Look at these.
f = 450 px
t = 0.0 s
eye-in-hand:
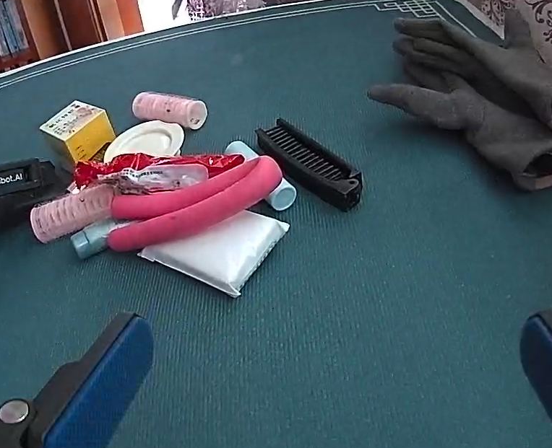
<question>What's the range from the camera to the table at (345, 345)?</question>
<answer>8.2 inches</answer>
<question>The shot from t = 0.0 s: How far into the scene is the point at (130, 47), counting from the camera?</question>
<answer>21.1 inches</answer>
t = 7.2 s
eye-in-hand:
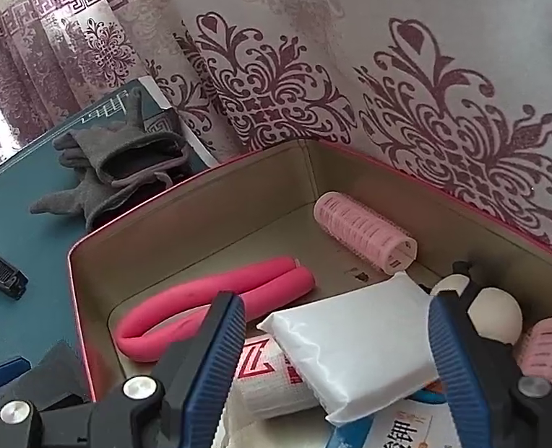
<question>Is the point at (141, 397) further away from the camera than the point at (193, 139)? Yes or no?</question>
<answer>no</answer>
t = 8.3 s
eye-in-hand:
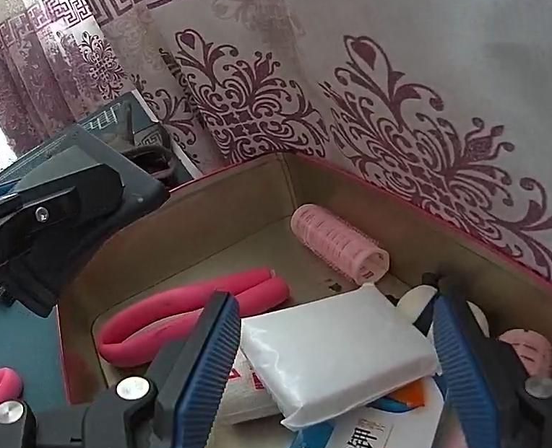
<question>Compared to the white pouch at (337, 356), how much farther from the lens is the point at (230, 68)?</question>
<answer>3.8 inches</answer>
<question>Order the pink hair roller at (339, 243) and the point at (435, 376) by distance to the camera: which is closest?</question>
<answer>the point at (435, 376)</answer>
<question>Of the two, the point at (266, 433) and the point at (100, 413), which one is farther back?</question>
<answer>the point at (266, 433)</answer>
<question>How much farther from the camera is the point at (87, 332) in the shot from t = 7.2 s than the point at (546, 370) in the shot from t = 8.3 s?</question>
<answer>2.0 inches</answer>
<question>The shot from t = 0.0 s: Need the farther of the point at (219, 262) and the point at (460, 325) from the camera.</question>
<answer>the point at (219, 262)</answer>
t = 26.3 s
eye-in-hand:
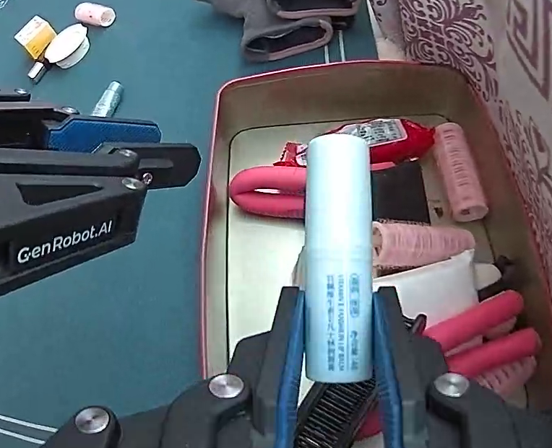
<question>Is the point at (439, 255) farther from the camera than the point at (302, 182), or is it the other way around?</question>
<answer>the point at (302, 182)</answer>
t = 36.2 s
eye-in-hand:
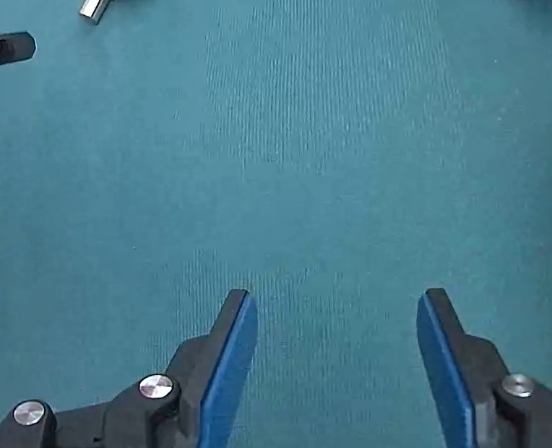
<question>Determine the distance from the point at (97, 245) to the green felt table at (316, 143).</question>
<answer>6.1 inches</answer>
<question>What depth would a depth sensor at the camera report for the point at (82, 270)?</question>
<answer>10.8 inches</answer>
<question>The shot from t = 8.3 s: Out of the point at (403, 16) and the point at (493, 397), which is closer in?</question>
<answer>the point at (493, 397)</answer>
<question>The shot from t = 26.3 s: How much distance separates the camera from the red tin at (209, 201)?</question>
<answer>10.3 inches</answer>
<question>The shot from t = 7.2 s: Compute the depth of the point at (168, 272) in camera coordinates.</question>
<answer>11.6 inches</answer>
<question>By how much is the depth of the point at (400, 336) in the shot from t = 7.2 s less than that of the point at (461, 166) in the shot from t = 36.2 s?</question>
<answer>1.5 inches</answer>
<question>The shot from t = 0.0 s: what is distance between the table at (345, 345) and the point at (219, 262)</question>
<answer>3.2 inches</answer>
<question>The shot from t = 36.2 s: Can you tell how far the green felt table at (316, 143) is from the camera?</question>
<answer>9.0 inches</answer>
